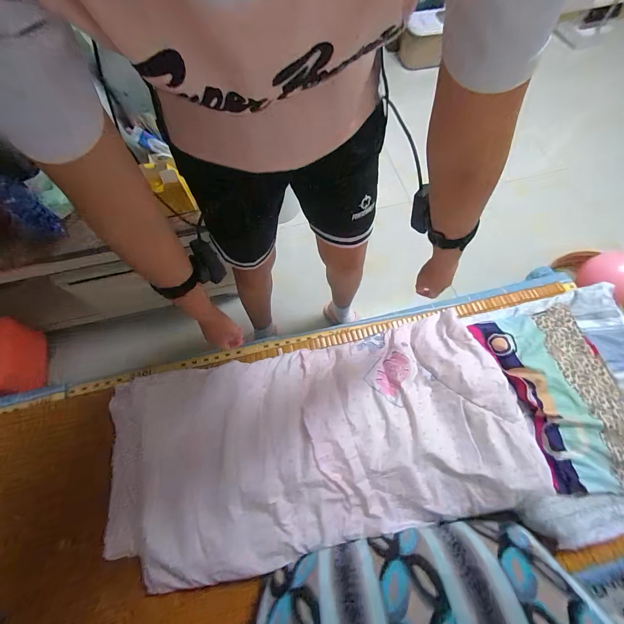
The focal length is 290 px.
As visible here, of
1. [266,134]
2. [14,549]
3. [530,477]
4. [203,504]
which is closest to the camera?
[266,134]

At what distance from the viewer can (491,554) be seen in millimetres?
551

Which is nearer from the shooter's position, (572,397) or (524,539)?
(524,539)

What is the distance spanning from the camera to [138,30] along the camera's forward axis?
0.581 feet

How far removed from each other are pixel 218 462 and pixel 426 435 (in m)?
0.482

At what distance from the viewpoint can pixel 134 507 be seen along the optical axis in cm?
65.9

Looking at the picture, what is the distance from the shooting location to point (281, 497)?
655mm

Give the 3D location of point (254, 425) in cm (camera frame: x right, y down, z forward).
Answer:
(-13.8, 27.3, 70.7)

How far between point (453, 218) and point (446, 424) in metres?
0.495

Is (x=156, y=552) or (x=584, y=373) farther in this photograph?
(x=584, y=373)

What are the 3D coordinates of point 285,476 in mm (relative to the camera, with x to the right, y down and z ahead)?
(-59, 367, 658)

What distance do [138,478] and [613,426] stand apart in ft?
3.532

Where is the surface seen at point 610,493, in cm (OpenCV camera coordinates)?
(63.0, 38.4, 62.1)

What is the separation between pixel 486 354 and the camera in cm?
69.6

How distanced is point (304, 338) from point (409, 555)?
55.5 cm

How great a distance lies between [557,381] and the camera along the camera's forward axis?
703mm

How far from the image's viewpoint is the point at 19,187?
0.740 m

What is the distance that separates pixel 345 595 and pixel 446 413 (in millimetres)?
403

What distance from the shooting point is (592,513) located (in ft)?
2.032

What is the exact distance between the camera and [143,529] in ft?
2.103

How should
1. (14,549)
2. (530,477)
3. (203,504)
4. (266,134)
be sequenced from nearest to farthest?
(266,134) → (530,477) → (203,504) → (14,549)

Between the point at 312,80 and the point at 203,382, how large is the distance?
2.344ft
